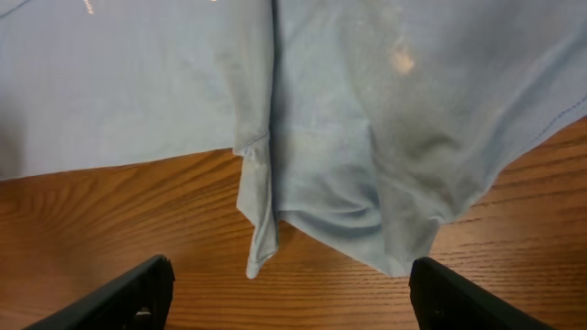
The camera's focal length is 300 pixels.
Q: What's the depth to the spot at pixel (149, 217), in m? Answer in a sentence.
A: The scene depth at the spot at pixel (149, 217) is 0.308 meters.
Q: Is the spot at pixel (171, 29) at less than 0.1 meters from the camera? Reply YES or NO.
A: NO
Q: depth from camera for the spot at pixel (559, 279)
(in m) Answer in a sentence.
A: The spot at pixel (559, 279) has a depth from the camera of 0.181 meters.
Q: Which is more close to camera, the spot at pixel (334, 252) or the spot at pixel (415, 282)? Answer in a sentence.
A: From the camera's viewpoint, the closer of the spot at pixel (334, 252) and the spot at pixel (415, 282) is the spot at pixel (415, 282).
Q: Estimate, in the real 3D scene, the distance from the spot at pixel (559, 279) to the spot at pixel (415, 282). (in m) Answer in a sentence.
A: Taking depth into account, the spot at pixel (559, 279) and the spot at pixel (415, 282) are 0.158 meters apart.
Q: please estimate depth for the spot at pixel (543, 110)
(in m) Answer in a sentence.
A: From the lens, the spot at pixel (543, 110) is about 0.157 meters away.
